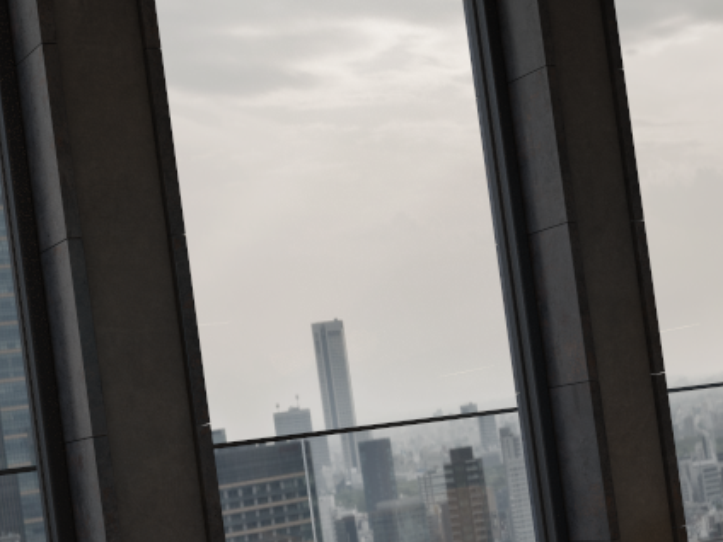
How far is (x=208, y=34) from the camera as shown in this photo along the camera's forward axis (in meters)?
5.36

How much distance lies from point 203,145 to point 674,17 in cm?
233

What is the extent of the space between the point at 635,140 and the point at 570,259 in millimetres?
888

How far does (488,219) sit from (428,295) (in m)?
0.43

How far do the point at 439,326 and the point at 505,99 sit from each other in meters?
0.95

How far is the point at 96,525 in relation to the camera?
4618 mm

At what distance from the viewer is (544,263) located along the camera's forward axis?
5.76 meters

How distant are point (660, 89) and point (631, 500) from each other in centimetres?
183

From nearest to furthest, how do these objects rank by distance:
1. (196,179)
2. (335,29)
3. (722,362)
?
(196,179), (335,29), (722,362)

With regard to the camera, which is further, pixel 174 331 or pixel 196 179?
pixel 196 179

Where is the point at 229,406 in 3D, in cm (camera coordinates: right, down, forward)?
(-44, 46, 516)

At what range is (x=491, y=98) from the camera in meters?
5.91

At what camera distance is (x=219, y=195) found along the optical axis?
5277 millimetres

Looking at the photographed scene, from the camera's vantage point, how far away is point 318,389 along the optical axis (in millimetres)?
5333

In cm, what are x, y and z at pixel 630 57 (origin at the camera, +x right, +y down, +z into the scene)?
(113, -89, 632)

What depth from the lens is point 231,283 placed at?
524 centimetres

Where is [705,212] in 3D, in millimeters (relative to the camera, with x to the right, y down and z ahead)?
(1473, -256, 6398)

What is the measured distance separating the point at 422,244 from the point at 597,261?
0.68 meters

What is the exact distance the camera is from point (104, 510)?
457 centimetres

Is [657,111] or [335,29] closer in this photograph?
[335,29]

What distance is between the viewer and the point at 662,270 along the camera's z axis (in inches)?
245

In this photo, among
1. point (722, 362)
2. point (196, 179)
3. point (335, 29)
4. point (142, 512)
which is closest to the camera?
point (142, 512)

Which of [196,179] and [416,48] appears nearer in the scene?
[196,179]
